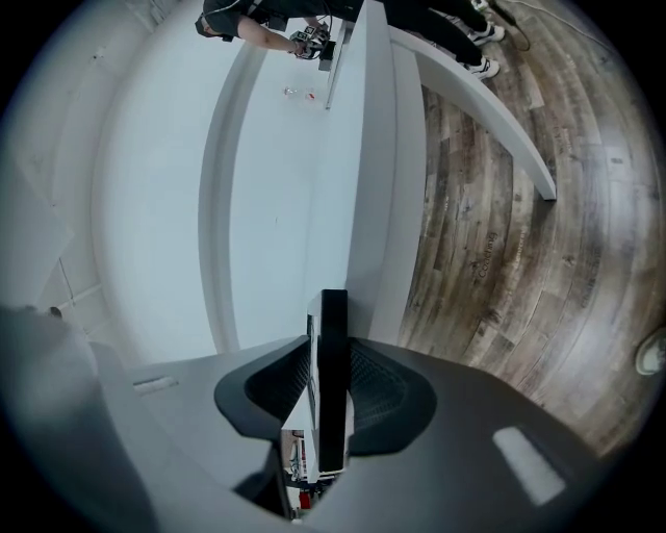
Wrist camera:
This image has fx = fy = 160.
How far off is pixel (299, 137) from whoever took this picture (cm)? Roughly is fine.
85 centimetres
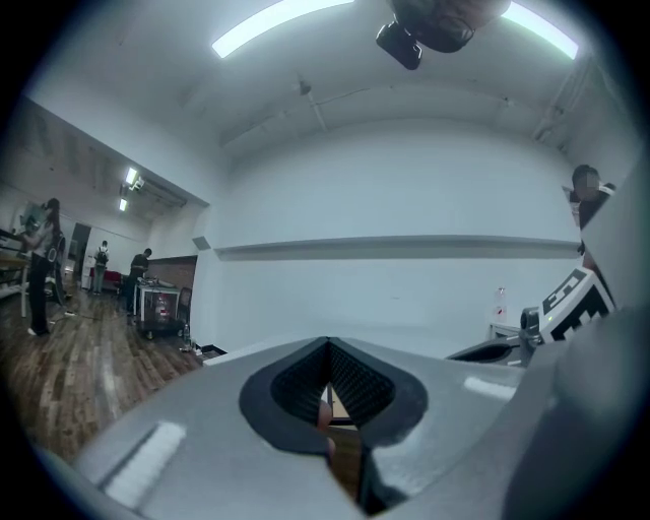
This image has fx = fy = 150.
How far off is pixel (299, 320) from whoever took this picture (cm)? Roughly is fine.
136 centimetres
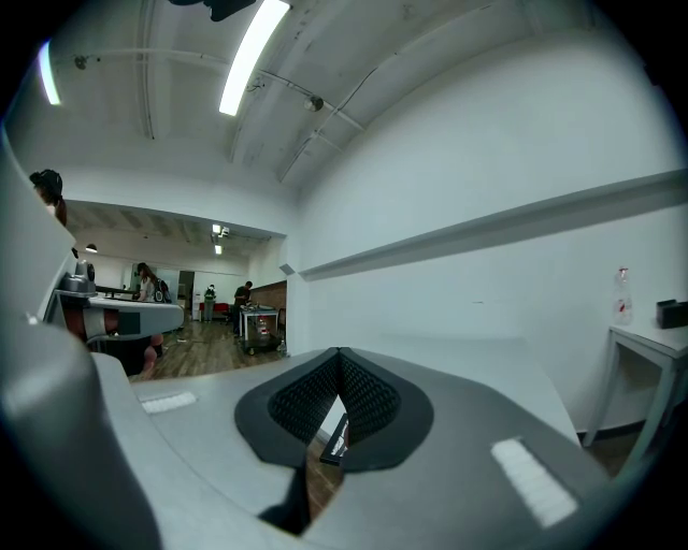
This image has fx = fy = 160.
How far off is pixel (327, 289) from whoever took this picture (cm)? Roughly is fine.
204 centimetres
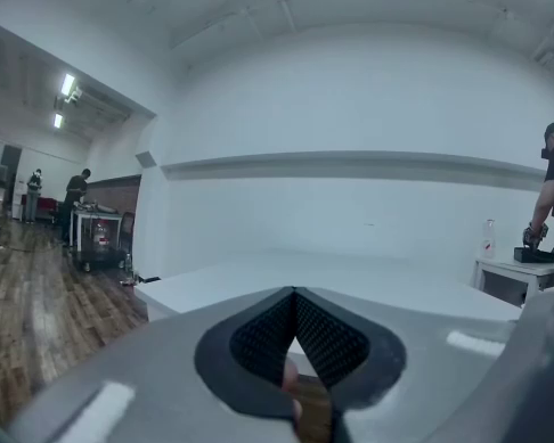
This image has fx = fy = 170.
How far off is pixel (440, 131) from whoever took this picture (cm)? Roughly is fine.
73 centimetres
